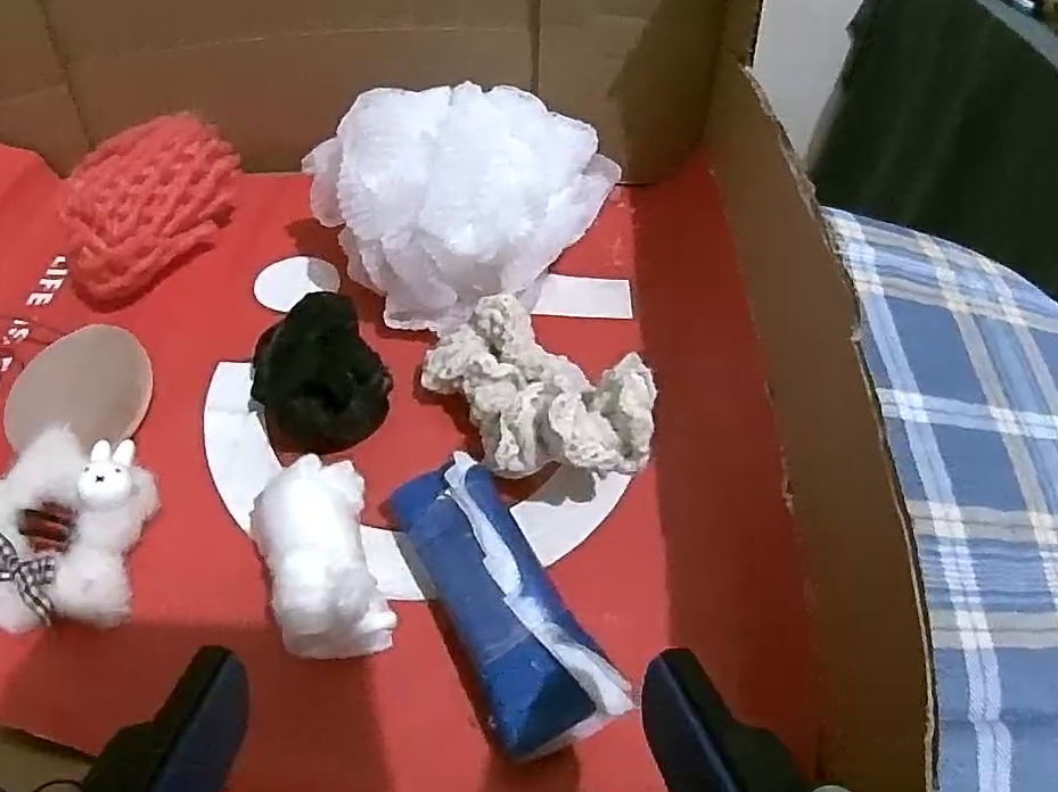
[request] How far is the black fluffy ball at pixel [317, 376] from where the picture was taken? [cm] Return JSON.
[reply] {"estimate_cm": 18.6}
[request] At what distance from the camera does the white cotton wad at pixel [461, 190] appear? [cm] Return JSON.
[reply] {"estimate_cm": 19.2}
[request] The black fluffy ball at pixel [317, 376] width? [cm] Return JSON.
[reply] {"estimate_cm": 3.5}
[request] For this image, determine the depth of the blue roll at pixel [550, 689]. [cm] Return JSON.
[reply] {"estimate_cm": 14.8}
